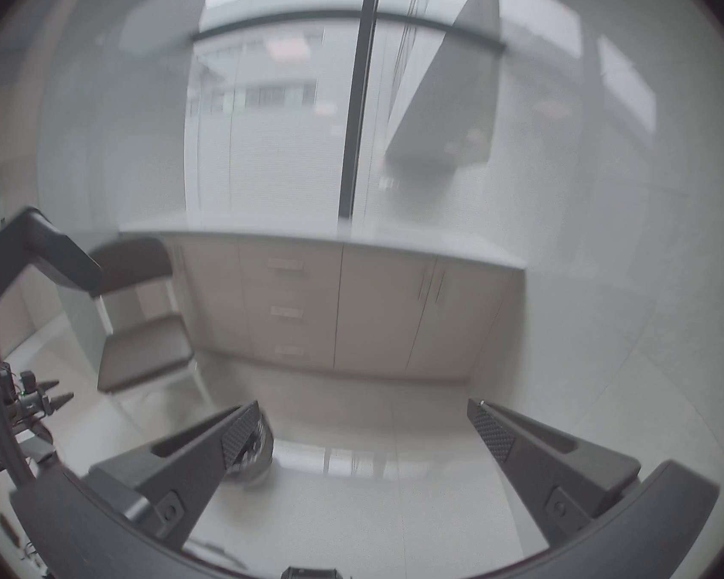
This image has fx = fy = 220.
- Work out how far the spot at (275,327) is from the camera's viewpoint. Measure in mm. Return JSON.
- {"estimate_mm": 1023}
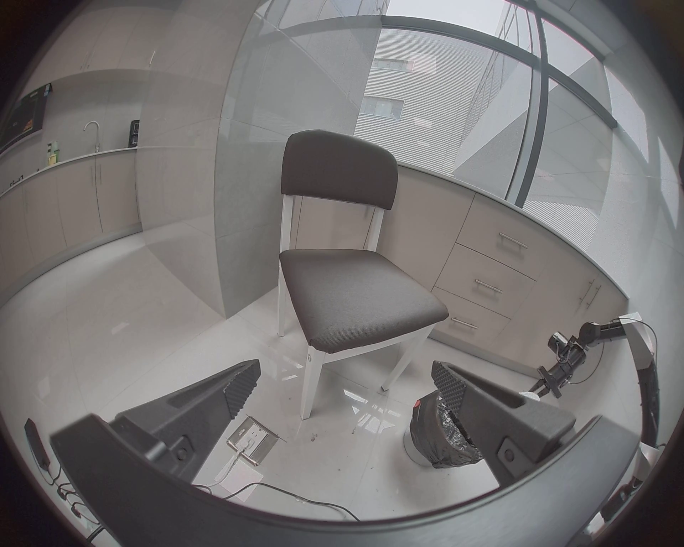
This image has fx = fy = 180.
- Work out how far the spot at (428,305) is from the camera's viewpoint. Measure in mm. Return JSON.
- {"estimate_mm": 421}
